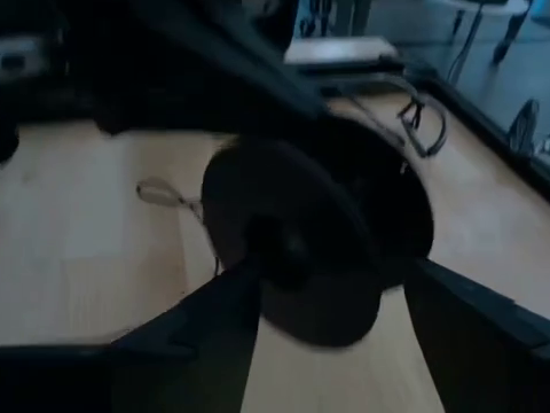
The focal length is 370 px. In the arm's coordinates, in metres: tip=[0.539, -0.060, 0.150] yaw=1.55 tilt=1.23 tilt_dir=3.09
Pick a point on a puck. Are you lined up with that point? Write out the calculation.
Puck: at (295, 247)
Spot straight below the gripper: (327, 294)
Gap right in the image ≈ -0.011 m
Gap up in the image ≈ 0.013 m
Image right, in the arm's axes = (cos(yaw), sin(yaw)) = (cos(1.55), sin(1.55)) = (0.021, 1.000)
Image up, in the arm's axes = (-sin(yaw), cos(yaw)) = (-1.000, 0.021)
Move = gap right × image right + gap up × image up = -0.011 × (0.021, 1.000) + 0.013 × (-1.000, 0.021) = (-0.013, -0.011) m
New position = tip + move = (0.539, -0.060) + (-0.013, -0.011) = (0.526, -0.071) m
Distance to move = √((-0.013)² + (-0.011)²) = 0.017 m
Lined up (within 0.02 m)? 0.017 < 0.02, so yes
